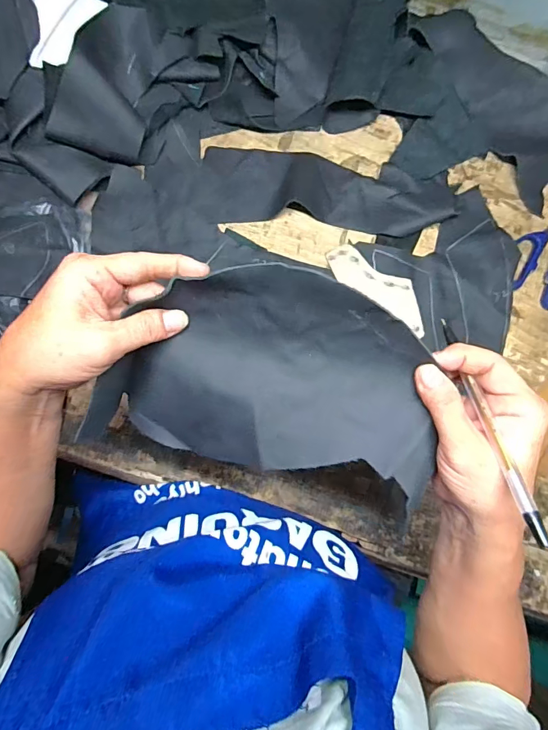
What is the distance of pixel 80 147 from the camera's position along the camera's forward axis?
0.423m

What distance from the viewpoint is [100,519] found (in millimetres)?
448

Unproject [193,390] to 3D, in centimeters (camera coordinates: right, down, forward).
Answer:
(-5.3, 1.7, 27.2)

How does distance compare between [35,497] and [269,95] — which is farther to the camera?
[269,95]

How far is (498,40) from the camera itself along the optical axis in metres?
0.505

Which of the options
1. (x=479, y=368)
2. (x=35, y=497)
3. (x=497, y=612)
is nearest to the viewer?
(x=479, y=368)

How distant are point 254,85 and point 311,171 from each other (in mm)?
112

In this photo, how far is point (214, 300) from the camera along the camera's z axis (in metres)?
0.250

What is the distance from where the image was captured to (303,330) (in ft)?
0.841

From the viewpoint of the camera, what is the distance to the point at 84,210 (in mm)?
442

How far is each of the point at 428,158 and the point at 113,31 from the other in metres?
0.358

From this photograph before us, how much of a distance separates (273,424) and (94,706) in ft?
0.538

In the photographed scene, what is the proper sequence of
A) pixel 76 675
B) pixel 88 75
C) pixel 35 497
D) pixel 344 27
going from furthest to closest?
pixel 344 27 → pixel 88 75 → pixel 35 497 → pixel 76 675

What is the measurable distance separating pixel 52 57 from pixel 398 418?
0.464 meters

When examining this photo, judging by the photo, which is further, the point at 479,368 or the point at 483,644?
the point at 483,644

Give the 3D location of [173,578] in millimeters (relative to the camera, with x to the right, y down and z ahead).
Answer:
(-64, 136, 263)

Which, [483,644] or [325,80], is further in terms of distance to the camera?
[325,80]

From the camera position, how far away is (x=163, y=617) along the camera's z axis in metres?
0.237

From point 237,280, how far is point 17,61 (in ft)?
1.199

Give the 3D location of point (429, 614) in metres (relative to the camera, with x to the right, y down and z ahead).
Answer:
(0.121, 0.194, 0.321)

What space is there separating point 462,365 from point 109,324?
0.208 meters

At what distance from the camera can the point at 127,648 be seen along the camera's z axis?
0.714 feet

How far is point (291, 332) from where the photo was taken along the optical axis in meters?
0.257
